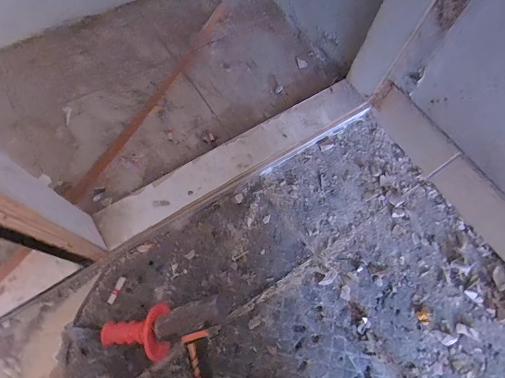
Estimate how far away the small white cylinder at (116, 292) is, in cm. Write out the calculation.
Edges: (123, 276), (109, 304)
Actual size: about 5.4 cm
Apparent size = sqrt((123 - 109)^2 + (304 - 276)^2) = 31 px
Focal length: about 320 px
Depth = focal length * actual size / apparent size = 320 * 5.4 / 31 = 55.7 cm
